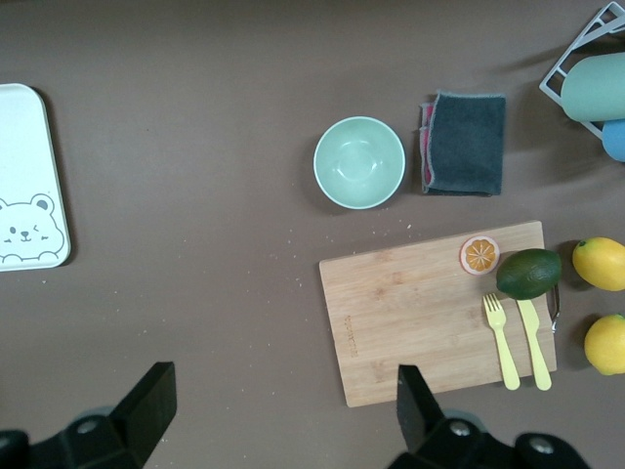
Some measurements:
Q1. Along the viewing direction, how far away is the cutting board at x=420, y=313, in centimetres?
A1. 56.3 centimetres

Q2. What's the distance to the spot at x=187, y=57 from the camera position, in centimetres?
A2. 53.1 centimetres

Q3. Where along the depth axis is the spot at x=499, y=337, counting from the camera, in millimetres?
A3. 563 millimetres

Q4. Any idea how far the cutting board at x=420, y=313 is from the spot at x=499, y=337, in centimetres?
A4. 12.5 centimetres

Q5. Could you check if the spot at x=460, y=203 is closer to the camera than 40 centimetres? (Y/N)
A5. N

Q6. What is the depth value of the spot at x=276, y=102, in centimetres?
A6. 53.7 centimetres

